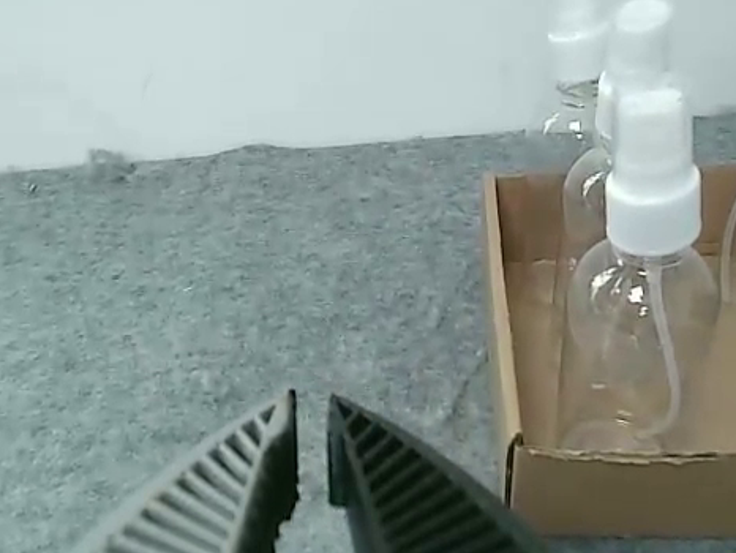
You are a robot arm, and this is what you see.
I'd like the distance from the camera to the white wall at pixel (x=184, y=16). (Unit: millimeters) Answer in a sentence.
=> The distance between the lens and the white wall at pixel (x=184, y=16) is 434 millimeters.
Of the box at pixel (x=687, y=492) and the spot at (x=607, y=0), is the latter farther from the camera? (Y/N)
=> Y
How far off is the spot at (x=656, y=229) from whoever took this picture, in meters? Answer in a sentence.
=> From the lens, the spot at (x=656, y=229) is about 0.181 meters away.
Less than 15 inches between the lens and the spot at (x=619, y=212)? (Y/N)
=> Y
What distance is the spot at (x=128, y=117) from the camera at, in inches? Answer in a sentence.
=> From the lens, the spot at (x=128, y=117) is about 18.7 inches away.
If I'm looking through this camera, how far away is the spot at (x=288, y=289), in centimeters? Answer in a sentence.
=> Seen from the camera, the spot at (x=288, y=289) lies at a depth of 36.4 centimeters.
